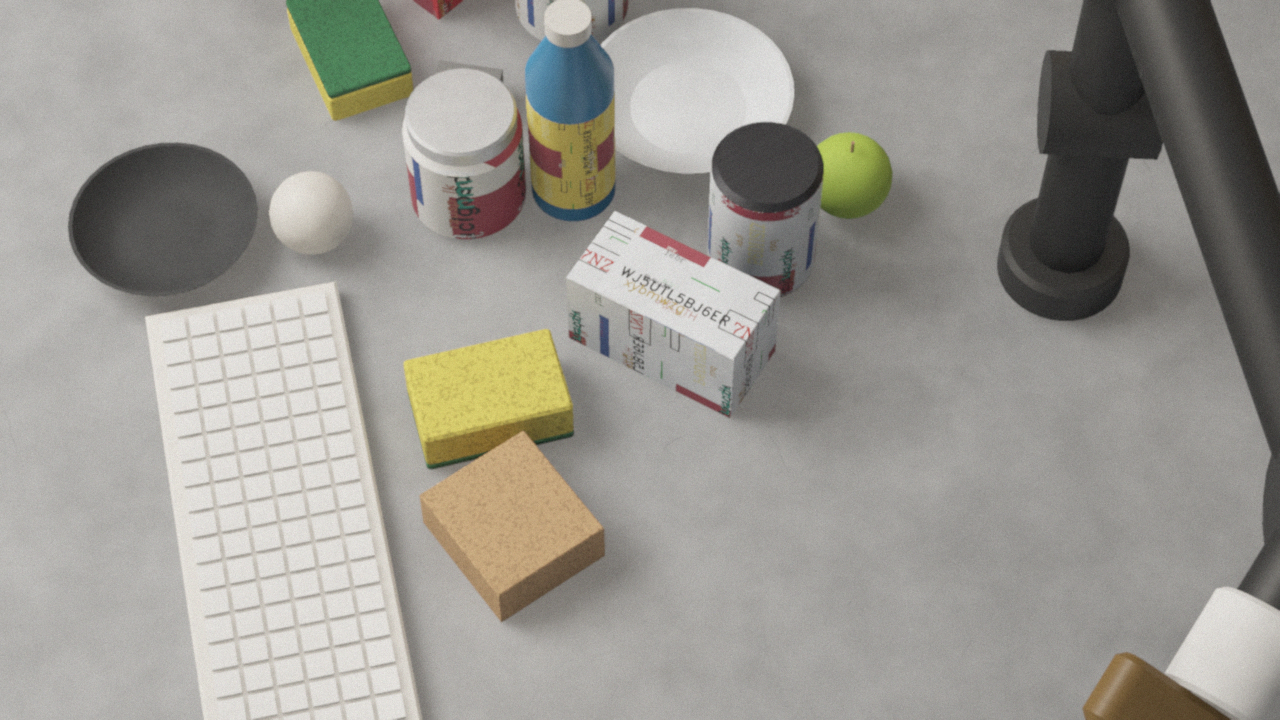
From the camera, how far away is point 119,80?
181.2cm

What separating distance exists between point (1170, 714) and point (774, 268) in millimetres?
463

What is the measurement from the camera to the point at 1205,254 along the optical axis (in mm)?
1401

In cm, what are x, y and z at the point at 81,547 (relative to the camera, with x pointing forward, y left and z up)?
(160.8, 35.8, -12.0)

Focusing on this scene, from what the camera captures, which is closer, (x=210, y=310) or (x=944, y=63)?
(x=210, y=310)

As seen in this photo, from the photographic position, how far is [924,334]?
1696mm

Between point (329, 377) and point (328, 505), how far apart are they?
0.097 meters

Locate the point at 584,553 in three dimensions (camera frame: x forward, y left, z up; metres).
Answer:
(1.582, 0.035, -0.122)

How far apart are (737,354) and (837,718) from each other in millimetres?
239

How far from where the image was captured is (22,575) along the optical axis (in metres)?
1.597

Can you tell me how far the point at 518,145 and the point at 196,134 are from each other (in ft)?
0.840

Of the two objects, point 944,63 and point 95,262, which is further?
point 944,63

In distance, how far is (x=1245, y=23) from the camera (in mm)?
1843

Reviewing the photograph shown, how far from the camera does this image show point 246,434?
163.3 centimetres

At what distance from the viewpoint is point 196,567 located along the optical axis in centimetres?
158.5

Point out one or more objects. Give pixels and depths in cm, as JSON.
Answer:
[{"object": "box", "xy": [512, 526], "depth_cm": 157.3}, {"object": "jar", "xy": [464, 154], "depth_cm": 165.6}]

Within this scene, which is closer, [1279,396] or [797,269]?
[1279,396]

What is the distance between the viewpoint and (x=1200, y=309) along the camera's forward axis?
170.8 centimetres
